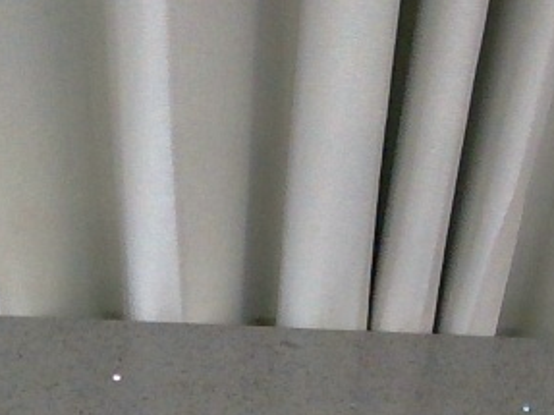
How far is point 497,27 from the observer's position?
1.868 ft

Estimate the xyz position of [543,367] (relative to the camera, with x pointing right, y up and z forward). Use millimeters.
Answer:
(219, -131, 624)

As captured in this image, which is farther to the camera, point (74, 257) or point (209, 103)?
point (74, 257)

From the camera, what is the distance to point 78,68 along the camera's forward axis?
59.9cm

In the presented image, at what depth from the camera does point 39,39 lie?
1.887ft

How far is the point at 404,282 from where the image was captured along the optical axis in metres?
0.64

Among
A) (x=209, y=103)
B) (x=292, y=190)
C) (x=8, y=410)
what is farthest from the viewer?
(x=292, y=190)

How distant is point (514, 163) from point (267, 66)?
0.20 m

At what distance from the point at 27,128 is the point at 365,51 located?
10.15 inches

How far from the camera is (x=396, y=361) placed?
620 mm

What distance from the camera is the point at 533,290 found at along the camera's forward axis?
2.271 feet

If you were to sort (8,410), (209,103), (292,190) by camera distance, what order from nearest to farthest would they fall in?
(8,410)
(209,103)
(292,190)

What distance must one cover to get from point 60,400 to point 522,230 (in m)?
0.39

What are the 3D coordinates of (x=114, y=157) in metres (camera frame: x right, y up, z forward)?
(-0.131, 0.039, 0.631)

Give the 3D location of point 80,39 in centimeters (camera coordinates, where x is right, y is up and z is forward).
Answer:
(-14.7, 12.3, 59.2)

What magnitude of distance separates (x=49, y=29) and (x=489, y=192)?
35.1 cm

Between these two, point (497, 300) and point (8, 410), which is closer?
point (8, 410)

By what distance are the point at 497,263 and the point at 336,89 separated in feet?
0.65

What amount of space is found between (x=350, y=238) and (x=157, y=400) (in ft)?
0.66

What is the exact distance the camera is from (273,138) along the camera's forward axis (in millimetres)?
623

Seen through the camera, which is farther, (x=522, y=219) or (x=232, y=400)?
(x=522, y=219)

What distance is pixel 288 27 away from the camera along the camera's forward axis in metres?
0.59

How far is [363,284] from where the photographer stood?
65.4 cm
